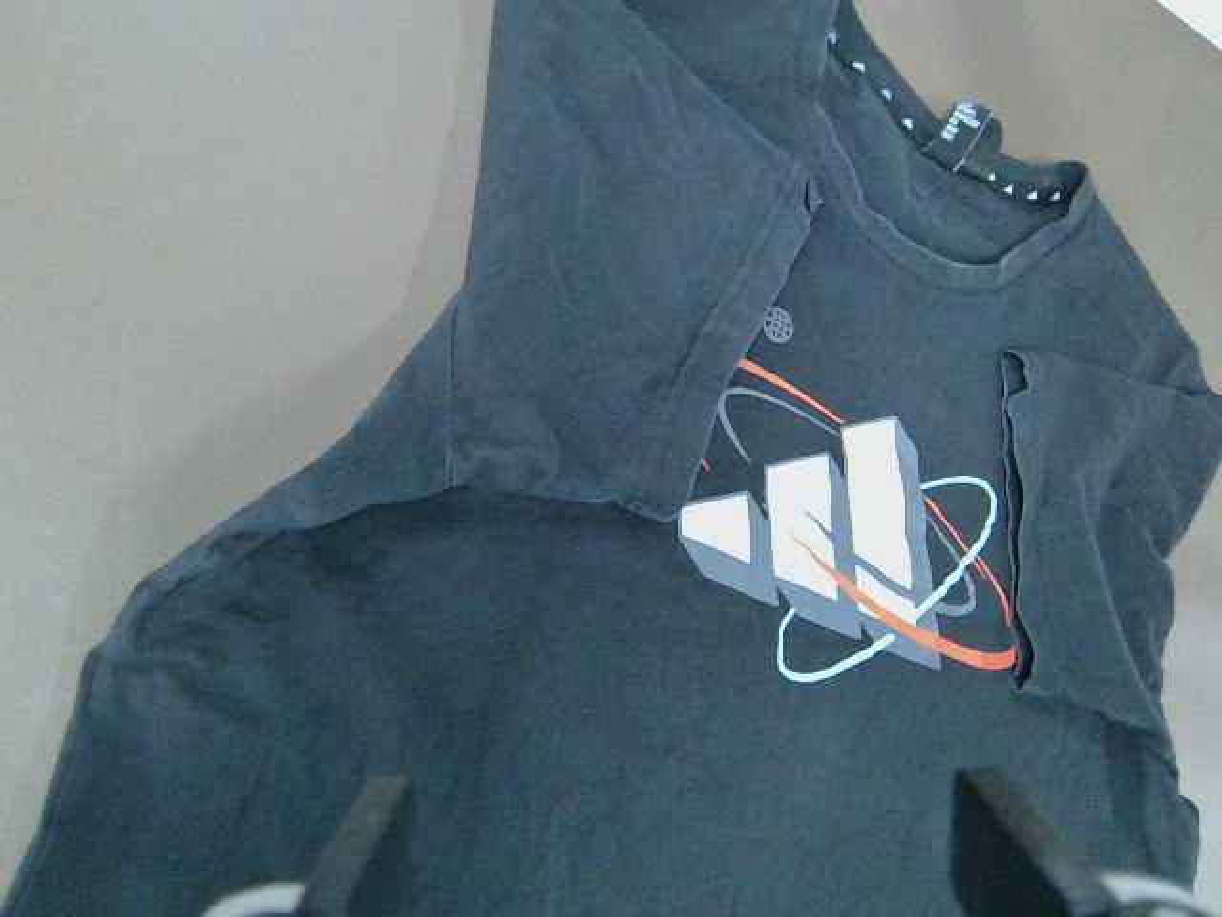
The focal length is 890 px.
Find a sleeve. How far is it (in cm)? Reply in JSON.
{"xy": [1110, 449], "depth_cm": 45.9}
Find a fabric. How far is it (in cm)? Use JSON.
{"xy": [766, 505], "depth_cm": 39.4}
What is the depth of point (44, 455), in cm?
28.6
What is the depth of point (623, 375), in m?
0.374
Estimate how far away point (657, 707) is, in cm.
35.6
